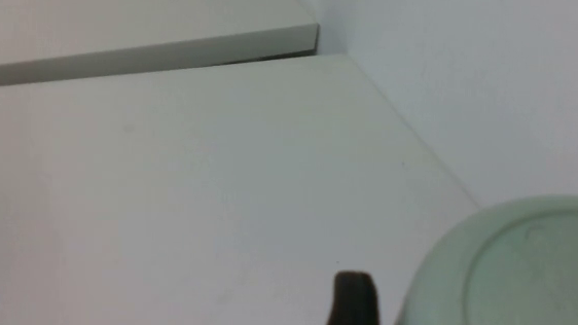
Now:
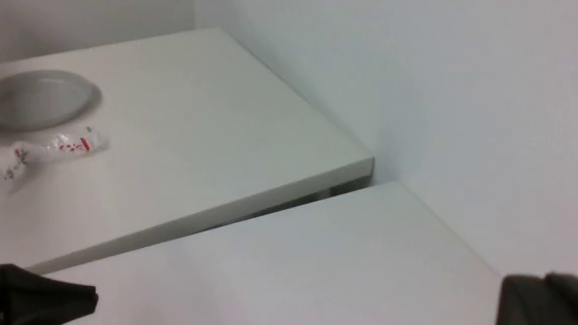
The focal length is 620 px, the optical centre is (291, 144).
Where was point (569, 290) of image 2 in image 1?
on the gripper
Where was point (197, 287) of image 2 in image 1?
out of view
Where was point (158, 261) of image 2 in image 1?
out of view
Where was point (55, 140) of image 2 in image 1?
out of view
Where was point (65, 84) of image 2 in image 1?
out of view
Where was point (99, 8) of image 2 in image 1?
out of view
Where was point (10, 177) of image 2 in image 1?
out of view
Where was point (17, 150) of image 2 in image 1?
out of view
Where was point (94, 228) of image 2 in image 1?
out of view
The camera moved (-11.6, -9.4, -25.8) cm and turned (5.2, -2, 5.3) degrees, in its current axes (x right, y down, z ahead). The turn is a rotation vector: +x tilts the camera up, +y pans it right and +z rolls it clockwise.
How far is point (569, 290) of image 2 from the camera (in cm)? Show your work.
Same point in image 1: it moves with the camera, so can't triangulate
Depth by eye ≈ 10.5 cm
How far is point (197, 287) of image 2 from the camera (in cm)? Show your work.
Same point in image 1: out of view, so can't triangulate
Depth by eye ≈ 69.9 cm
